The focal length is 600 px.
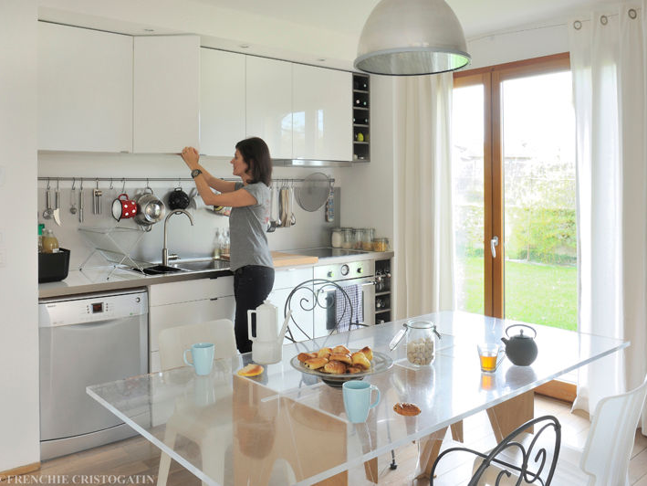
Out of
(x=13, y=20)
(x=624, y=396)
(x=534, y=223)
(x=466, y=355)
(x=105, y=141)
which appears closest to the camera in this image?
(x=624, y=396)

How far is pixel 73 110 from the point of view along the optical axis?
3.24 meters

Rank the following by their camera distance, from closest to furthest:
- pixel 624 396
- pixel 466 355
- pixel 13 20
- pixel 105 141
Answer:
1. pixel 624 396
2. pixel 466 355
3. pixel 13 20
4. pixel 105 141

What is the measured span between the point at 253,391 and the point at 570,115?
2975 mm

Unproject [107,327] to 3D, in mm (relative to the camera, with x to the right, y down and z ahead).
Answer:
(-1126, 439, 3116)

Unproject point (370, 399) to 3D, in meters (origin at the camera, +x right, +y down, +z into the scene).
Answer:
(0.14, 0.46, 1.79)

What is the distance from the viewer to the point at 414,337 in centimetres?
214

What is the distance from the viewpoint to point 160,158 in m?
3.92

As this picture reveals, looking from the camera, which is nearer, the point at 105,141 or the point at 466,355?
the point at 466,355

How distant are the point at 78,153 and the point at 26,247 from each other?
95cm

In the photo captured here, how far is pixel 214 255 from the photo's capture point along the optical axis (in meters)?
4.19

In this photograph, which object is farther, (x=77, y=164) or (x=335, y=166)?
(x=335, y=166)

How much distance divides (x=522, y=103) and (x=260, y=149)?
6.30 feet

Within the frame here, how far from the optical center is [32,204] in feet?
9.20

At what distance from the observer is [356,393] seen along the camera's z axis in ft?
5.22

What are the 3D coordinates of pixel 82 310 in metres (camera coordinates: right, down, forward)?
(-1.22, 0.34, 3.02)

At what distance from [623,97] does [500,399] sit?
235cm

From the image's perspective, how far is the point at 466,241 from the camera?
4392mm

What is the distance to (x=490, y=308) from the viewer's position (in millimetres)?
4301

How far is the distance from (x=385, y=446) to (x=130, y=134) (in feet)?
8.50

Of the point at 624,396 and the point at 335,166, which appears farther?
the point at 335,166

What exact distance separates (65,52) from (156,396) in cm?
219

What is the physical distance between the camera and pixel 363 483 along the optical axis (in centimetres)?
220
